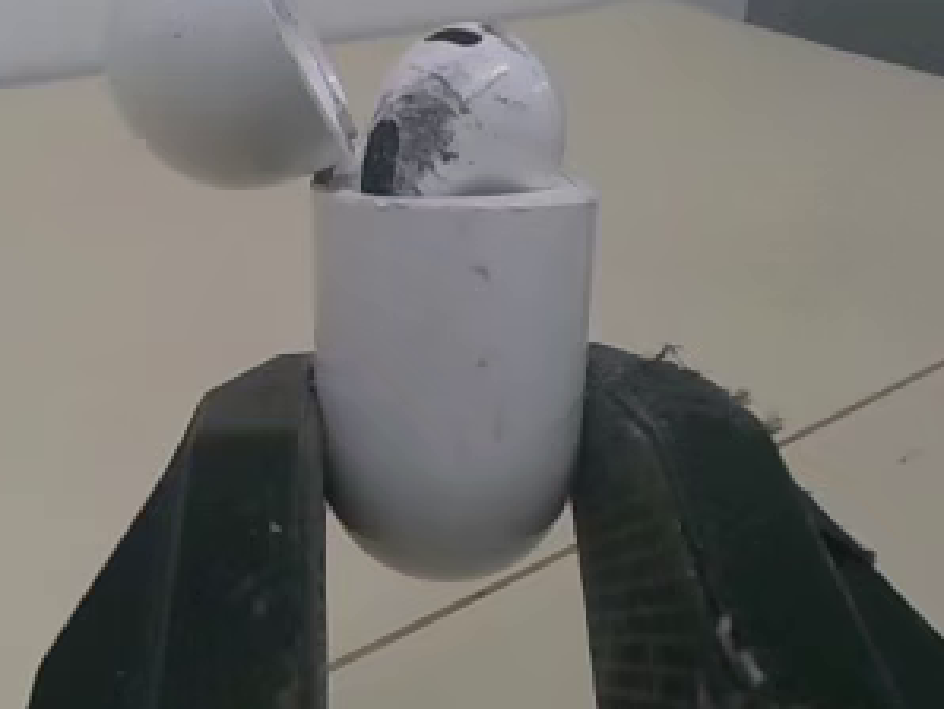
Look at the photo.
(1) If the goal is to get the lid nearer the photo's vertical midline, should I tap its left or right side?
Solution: Left.
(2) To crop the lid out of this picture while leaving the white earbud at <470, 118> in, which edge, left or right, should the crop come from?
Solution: Left.
